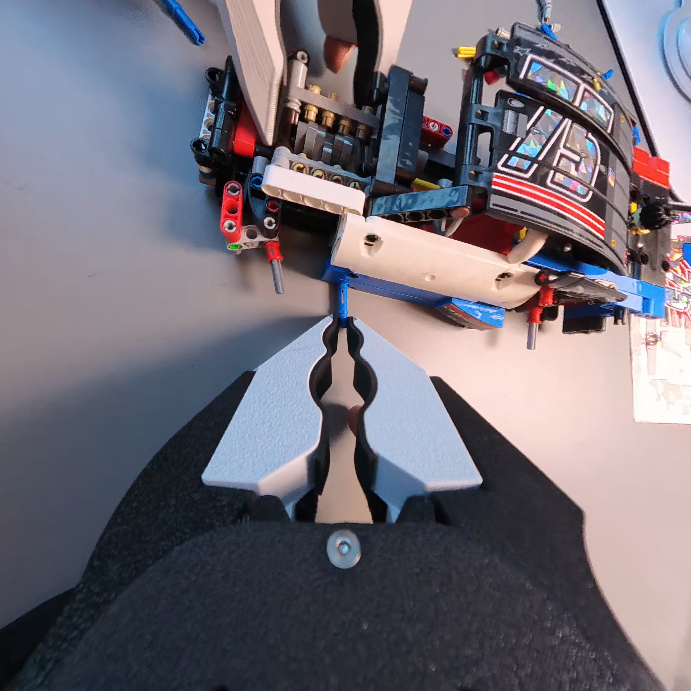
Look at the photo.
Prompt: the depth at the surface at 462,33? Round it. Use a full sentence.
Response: From the lens, the surface at 462,33 is about 19 centimetres away.

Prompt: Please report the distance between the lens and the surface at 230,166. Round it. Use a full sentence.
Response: The surface at 230,166 has a depth from the camera of 12 centimetres.

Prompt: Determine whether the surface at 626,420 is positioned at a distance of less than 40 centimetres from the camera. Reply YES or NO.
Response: YES

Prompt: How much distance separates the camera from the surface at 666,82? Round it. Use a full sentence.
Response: Relative to the camera, the surface at 666,82 sits at a depth of 23 centimetres.

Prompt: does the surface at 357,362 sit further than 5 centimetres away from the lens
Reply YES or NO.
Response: YES

